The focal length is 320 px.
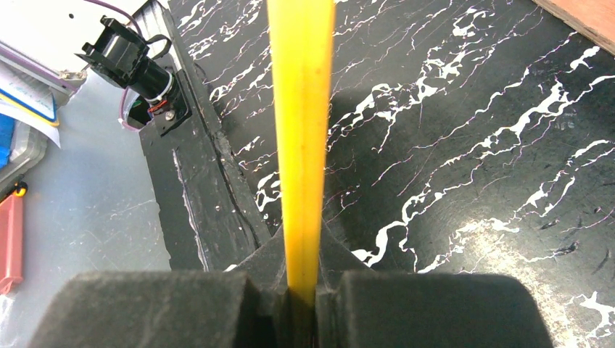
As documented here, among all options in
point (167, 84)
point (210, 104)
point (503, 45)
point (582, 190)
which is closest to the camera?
point (582, 190)

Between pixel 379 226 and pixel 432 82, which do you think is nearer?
pixel 379 226

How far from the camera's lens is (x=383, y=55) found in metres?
0.39

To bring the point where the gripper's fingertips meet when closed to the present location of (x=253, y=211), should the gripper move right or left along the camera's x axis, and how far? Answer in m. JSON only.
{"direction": "left", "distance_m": 0.061}

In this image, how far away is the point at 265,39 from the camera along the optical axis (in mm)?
506

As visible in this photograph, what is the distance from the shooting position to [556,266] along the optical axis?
247 mm

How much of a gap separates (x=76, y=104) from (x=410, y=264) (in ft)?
2.65

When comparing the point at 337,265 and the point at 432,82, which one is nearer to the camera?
the point at 337,265

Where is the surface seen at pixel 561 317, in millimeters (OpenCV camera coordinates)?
(192, 106, 235)

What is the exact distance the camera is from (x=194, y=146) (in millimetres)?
488

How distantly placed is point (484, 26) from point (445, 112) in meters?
0.11

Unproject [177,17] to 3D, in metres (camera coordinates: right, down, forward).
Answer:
(-0.278, -0.341, 0.663)

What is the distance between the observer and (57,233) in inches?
22.50

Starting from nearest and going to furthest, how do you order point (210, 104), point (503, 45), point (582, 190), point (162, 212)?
point (582, 190) → point (503, 45) → point (162, 212) → point (210, 104)

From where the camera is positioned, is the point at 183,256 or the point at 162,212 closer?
the point at 183,256

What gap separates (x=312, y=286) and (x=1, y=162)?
86.1 cm

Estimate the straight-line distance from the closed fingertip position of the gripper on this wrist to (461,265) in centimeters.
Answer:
20.0

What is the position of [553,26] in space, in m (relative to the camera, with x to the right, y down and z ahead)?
(0.248, -0.152, 0.314)

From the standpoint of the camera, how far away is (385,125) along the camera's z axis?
358mm

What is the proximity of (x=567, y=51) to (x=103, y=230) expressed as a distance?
0.66 metres

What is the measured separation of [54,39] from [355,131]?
756 mm

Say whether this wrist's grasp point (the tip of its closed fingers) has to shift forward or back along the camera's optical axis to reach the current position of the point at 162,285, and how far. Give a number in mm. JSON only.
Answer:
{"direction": "back", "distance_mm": 116}

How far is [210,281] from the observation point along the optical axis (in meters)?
0.03

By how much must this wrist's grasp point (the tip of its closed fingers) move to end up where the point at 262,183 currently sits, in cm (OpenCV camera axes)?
(-5.1, -0.9, 25.6)

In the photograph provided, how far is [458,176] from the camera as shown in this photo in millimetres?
303

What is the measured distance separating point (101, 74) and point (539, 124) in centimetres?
57.8

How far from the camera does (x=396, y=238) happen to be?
308 mm
